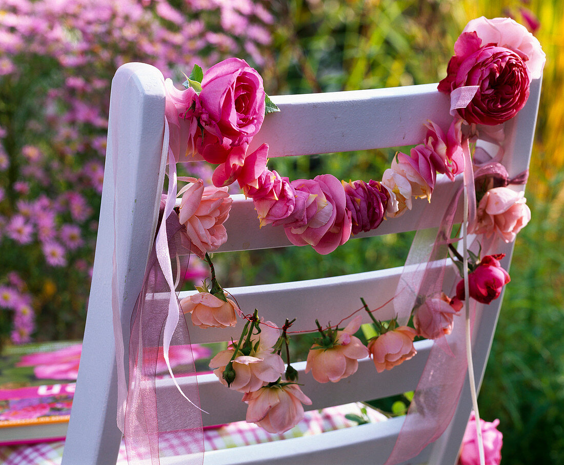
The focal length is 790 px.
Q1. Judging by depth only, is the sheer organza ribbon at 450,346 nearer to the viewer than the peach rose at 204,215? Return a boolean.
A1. false

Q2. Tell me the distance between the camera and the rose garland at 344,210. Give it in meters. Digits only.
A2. 0.662

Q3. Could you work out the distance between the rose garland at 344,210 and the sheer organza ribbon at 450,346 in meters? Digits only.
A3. 0.239

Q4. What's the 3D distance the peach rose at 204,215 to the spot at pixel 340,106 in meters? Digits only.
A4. 0.142

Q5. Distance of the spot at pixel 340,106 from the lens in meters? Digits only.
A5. 0.640

